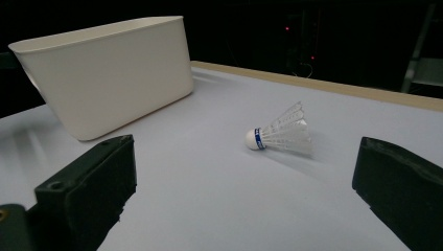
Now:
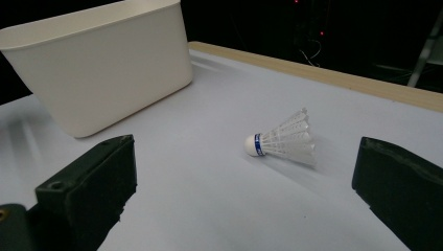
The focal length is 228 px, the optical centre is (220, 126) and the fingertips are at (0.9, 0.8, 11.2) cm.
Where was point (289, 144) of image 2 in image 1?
[287, 133]
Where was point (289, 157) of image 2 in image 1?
[288, 147]
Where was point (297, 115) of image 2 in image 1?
[293, 107]
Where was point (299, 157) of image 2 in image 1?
[297, 146]
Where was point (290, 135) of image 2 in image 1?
[287, 124]
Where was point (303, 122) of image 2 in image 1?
[299, 112]
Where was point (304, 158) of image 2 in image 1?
[302, 147]
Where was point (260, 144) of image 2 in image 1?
[260, 137]
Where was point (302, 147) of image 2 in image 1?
[299, 135]
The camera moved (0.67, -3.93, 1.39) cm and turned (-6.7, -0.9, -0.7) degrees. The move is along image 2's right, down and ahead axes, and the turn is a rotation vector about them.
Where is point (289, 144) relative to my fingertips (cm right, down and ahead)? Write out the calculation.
In image 1: (287, 133)
Lens distortion: small
With the camera's turn undone = (287, 133) rotated by (6.7, 0.9, 0.7) degrees = (291, 107)
Disparity in y = 107 - 144 = -37 px
Pixels from centre = 107 - 126 = -19 px
Depth = (focal length * move down - pixels from centre * move ahead) / disparity = (228 * (-3.93) - (-19) * 1.39) / (-37) = (-896.04 - (-26.41)) / (-37) = -869.63 / (-37) = 23.5 cm
Right of the camera = (x - centre x) * depth / focal length = (289 - 220) * 23.5 / 228 = 7.1 cm
Down from the camera = (y - centre y) * depth / focal length = (144 - 126) * 23.5 / 228 = 1.9 cm
From the fingertips = (right, down, depth) - fingertips = (7.1, 1.9, 23.5) - (0.9, 0.8, 11.2) = (6.2, 1.1, 12.3) cm
Would the fingertips close on that exact spot? no
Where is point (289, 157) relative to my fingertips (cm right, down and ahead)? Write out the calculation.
In image 1: (288, 147)
Lens distortion: small
With the camera's turn undone = (288, 147) rotated by (6.7, 0.9, 0.7) degrees = (292, 121)
Disparity in y = 121 - 157 = -36 px
Pixels from centre = 121 - 126 = -5 px
Depth = (focal length * move down - pixels from centre * move ahead) / disparity = (228 * (-3.93) - (-5) * 1.39) / (-36) = (-896.04 - (-6.95)) / (-36) = -889.09 / (-36) = 24.7 cm
Right of the camera = (x - centre x) * depth / focal length = (289 - 220) * 24.7 / 228 = 7.5 cm
Down from the camera = (y - centre y) * depth / focal length = (157 - 126) * 24.7 / 228 = 3.4 cm
From the fingertips = (right, down, depth) - fingertips = (7.5, 3.4, 24.7) - (0.9, 0.8, 11.2) = (6.6, 2.6, 13.5) cm
Would the fingertips close on that exact spot? no
